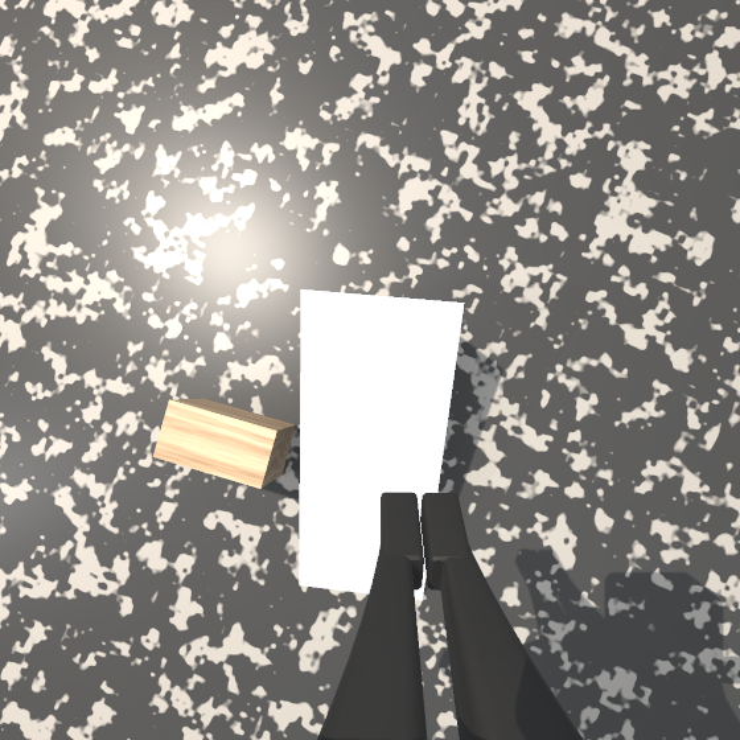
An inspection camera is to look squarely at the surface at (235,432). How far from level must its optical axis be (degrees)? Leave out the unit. 90
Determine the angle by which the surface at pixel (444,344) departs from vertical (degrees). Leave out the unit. 65
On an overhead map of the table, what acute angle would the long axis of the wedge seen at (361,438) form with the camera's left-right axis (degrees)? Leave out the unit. 85
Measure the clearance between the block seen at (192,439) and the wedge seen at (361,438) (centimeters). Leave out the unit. 1.0
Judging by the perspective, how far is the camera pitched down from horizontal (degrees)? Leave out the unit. 86
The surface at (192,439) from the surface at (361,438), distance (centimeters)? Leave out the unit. 7.2
